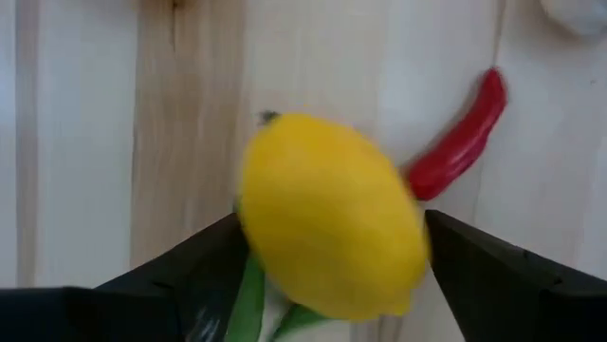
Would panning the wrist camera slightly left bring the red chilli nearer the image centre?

no

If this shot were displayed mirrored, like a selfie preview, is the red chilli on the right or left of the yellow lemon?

left

